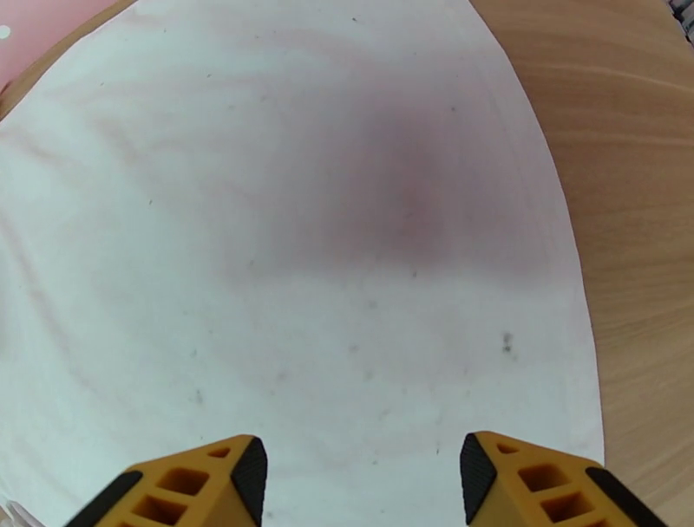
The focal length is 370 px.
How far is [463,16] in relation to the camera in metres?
0.162

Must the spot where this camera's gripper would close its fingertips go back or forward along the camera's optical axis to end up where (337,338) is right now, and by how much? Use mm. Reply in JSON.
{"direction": "forward", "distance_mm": 75}

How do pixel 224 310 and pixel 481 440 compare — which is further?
pixel 224 310

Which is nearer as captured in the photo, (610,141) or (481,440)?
(481,440)

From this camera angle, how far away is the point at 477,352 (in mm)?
161

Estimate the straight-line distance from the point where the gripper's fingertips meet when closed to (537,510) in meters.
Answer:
0.050

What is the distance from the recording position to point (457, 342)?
0.530ft

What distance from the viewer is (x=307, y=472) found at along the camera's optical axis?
0.165m

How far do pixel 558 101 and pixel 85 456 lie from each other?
0.382 m

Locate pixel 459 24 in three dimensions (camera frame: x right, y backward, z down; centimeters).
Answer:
(5.5, -16.2, -13.9)

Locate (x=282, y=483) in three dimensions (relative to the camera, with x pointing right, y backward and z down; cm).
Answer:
(-4.2, -16.6, 11.1)

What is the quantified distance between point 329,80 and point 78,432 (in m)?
0.282

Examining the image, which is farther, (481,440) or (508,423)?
(508,423)

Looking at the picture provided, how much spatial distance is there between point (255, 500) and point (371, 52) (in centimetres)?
19.8

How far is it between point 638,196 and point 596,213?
0.037 metres

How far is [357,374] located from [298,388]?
0.096 ft

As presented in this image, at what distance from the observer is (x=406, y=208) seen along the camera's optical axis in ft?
0.536

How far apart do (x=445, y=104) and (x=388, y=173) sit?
0.156 ft

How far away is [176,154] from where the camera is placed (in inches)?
6.73

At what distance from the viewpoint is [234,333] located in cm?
16.8

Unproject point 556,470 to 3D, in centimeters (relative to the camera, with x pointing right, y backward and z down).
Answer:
(4.5, -6.4, 4.5)

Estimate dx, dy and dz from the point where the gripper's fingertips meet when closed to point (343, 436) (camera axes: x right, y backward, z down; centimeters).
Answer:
(-1.1, -7.4, 3.0)

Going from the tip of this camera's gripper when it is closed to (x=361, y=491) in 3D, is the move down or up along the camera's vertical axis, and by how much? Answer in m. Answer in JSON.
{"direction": "down", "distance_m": 0.064}

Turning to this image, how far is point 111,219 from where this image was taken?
0.568ft

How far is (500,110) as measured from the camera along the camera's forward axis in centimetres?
16.1
